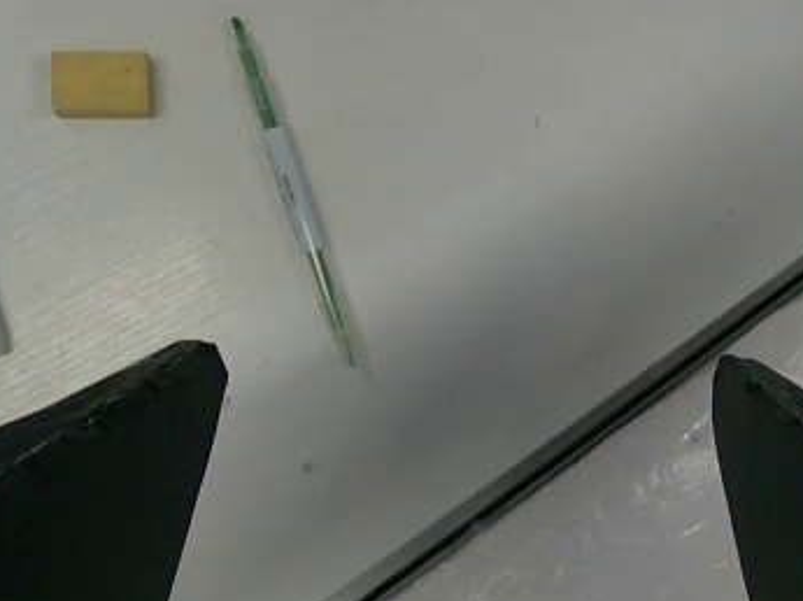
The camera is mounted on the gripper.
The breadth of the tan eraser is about 1.3 inches.
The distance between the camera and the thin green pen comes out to 13.4 inches.
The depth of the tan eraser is 12.6 inches.
